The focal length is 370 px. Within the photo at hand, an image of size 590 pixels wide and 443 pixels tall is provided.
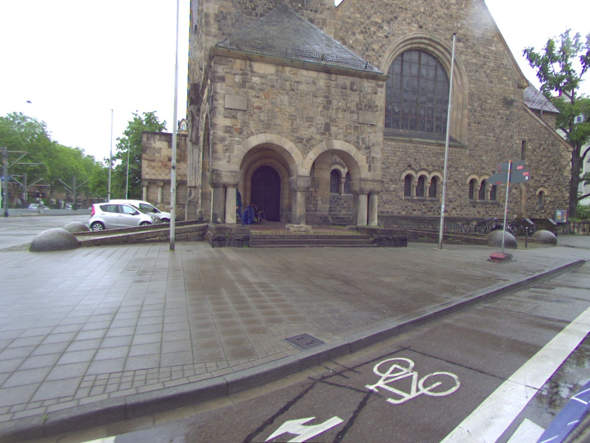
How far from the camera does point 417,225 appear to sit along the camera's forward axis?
2417 cm

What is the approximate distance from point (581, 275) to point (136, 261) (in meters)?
11.4

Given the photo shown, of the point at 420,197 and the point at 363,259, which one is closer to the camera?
the point at 363,259

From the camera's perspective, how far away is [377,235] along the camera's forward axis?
13.5m

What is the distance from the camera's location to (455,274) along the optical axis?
8593 millimetres

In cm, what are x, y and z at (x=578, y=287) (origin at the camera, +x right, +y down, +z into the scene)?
(623, 139, 818)

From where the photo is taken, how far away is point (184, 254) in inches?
391

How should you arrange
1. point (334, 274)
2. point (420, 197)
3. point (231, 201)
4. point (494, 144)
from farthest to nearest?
point (494, 144) → point (420, 197) → point (231, 201) → point (334, 274)

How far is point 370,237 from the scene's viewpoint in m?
13.8

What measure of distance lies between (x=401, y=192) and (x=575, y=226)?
685 inches

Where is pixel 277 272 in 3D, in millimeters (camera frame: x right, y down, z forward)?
(-373, 1047, 7829)

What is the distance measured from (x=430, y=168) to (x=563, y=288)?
17.5m

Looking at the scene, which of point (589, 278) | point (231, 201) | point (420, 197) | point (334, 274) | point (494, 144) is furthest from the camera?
point (494, 144)

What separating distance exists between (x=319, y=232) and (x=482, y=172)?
1744 centimetres

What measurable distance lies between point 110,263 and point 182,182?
66.6ft

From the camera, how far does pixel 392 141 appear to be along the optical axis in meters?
23.5

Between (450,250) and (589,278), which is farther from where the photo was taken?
(450,250)

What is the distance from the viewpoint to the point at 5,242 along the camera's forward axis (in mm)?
13714

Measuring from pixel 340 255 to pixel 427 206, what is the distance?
15715 millimetres

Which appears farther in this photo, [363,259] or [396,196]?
[396,196]

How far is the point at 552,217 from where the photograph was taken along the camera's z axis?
2955 centimetres

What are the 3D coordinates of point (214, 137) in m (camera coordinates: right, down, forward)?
(-2.89, -2.91, 13.03)

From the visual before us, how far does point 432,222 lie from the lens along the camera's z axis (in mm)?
24490
